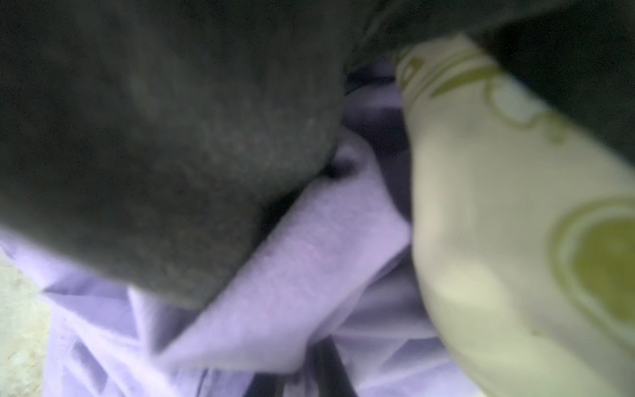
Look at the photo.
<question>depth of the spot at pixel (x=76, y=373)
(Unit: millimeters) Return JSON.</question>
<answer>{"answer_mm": 140}</answer>
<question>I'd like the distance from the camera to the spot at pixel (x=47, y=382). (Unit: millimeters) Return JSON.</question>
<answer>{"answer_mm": 155}</answer>
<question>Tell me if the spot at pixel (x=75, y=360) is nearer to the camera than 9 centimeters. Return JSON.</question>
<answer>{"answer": false}</answer>
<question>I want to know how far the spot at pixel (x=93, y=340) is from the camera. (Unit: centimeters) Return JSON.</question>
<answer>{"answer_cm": 11.2}</answer>
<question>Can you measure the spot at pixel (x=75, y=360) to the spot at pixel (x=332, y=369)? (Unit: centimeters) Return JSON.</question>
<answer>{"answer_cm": 17.8}</answer>
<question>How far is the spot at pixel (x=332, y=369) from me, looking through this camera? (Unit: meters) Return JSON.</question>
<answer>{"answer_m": 0.063}</answer>
